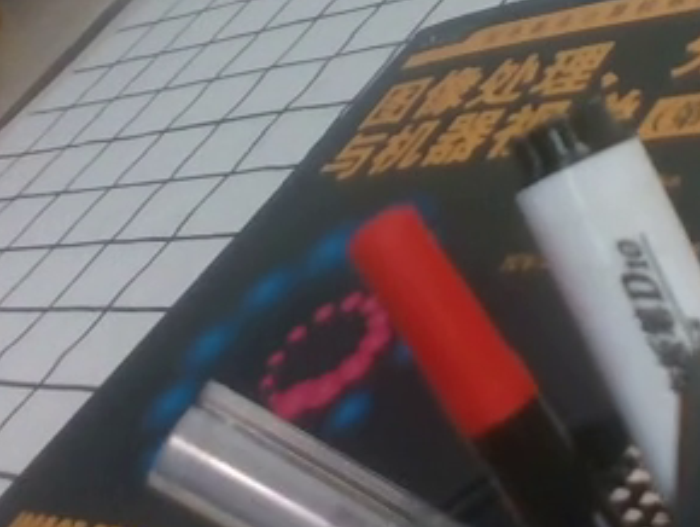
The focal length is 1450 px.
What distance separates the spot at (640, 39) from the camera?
Depth: 35.7 cm.
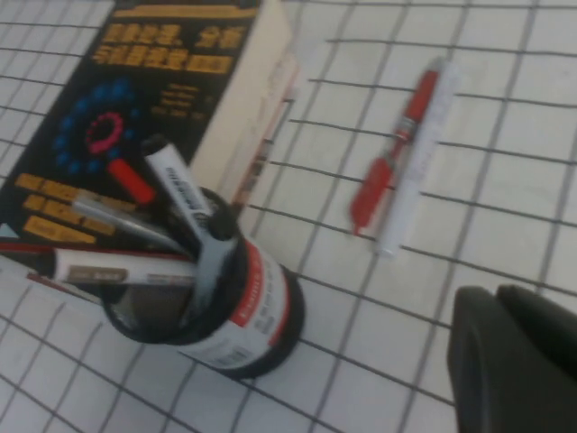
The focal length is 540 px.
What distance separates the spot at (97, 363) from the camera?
Depth: 41.2 cm.
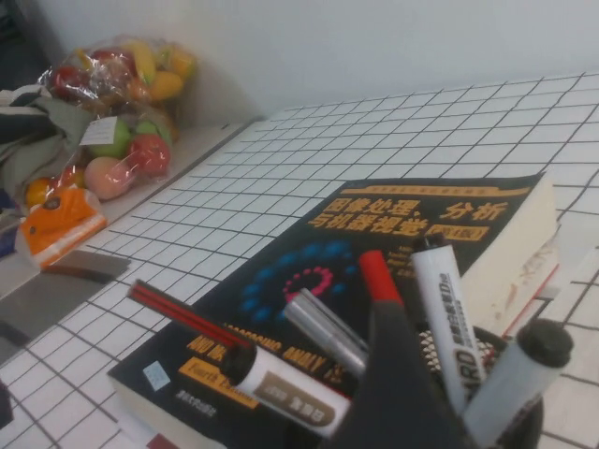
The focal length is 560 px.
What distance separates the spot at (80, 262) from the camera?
Depth: 77.7 cm.
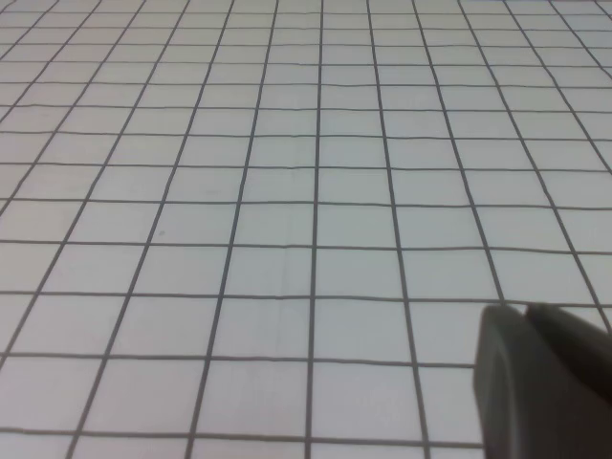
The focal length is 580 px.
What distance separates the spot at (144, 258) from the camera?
Depth: 32.6 cm.
